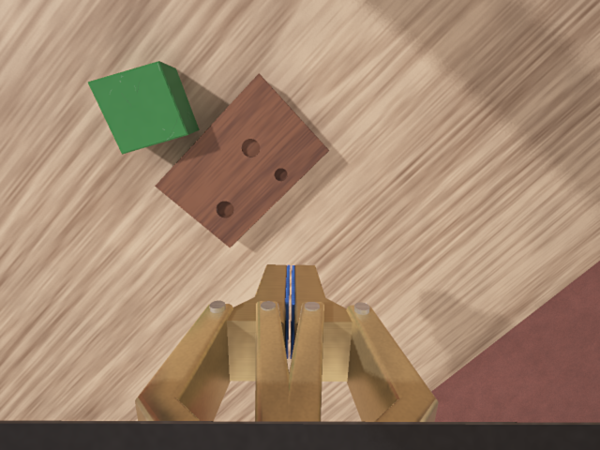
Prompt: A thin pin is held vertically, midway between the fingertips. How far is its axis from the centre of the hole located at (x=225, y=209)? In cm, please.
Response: 4

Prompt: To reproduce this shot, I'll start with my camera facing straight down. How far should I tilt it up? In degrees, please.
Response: 21

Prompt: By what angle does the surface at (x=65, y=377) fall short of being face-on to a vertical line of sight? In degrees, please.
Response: 0

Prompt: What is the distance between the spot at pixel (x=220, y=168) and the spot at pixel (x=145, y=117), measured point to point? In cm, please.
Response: 6

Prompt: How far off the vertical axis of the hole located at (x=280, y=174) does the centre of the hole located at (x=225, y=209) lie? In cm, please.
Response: 5

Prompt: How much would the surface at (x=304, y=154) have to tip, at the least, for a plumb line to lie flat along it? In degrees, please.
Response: 90

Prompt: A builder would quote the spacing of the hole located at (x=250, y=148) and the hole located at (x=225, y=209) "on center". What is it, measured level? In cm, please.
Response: 5

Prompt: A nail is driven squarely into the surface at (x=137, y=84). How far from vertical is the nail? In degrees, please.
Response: 0

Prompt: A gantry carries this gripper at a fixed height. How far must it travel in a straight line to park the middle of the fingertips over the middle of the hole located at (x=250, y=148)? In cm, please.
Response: 5

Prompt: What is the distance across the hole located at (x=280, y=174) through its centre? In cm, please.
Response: 1

